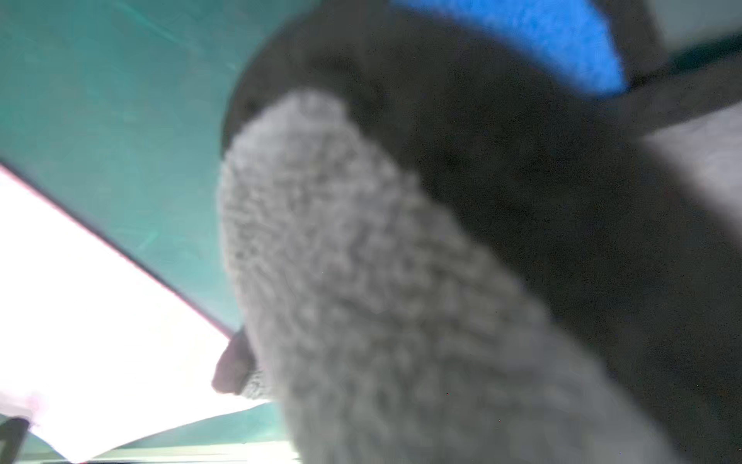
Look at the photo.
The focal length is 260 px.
<question>I need to know whether the grey cloth at pixel column 418, row 361 is less than 0.1 meters from the hand's fingertips. Answer yes or no.</question>
<answer>yes</answer>
